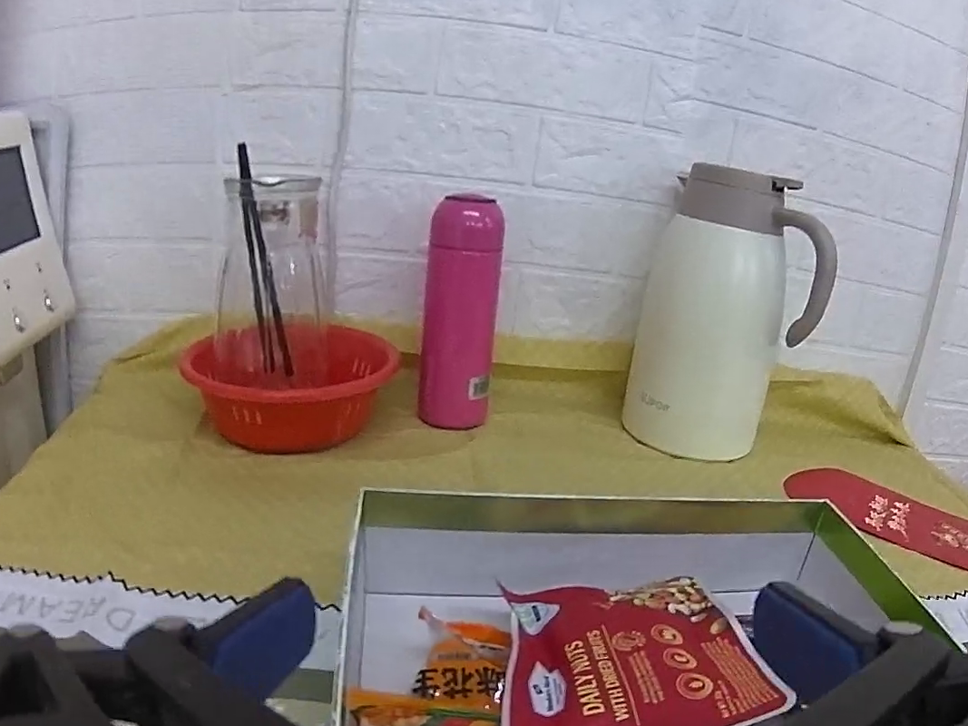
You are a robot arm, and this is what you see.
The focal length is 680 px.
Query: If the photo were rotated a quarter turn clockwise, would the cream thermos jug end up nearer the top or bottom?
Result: bottom
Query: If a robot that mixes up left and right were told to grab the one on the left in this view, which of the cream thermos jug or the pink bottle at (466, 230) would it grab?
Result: the cream thermos jug
